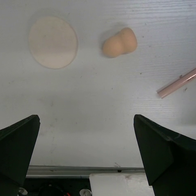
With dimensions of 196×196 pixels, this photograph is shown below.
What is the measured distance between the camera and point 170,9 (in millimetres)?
257

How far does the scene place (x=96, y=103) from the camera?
31.9 centimetres

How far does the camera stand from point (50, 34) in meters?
0.27

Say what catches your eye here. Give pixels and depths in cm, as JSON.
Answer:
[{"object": "pink pencil", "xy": [188, 76], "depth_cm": 28.9}]

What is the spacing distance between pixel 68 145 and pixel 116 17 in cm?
27.5

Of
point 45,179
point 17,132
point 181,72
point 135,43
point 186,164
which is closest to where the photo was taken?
point 186,164

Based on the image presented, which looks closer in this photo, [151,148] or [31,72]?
[151,148]

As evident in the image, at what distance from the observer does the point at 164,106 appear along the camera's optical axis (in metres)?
0.31

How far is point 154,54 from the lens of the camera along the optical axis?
0.28 metres

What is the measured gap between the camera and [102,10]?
26.3cm

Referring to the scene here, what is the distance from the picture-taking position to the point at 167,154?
86 mm

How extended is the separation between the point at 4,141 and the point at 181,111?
1.014 ft

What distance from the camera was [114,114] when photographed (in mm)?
324

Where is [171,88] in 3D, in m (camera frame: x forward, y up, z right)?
(0.299, 0.018, 0.135)

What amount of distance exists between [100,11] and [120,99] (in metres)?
0.16

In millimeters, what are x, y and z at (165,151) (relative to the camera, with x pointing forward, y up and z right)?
(88, -29, 37)

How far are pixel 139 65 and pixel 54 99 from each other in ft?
0.57

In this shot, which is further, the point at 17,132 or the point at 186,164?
the point at 17,132
